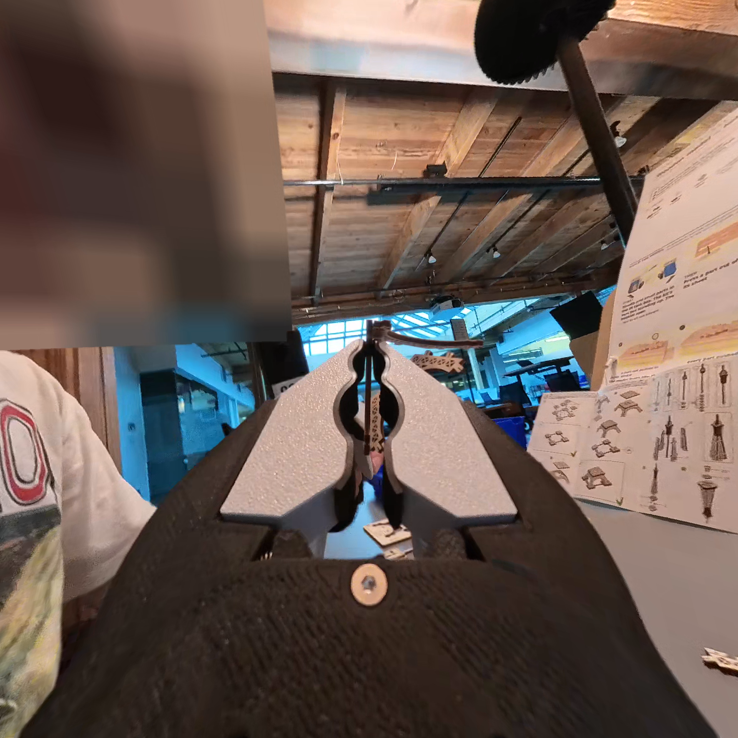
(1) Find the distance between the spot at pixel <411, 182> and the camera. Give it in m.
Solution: 2.965 m.
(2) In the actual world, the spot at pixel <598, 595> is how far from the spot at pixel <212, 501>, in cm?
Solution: 7.4 cm.
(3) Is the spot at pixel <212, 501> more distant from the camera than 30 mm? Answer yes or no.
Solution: Yes.
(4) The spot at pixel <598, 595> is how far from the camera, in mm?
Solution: 52 mm.
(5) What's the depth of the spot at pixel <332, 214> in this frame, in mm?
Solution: 3790 mm.
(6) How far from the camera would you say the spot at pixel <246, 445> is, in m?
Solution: 0.079 m.
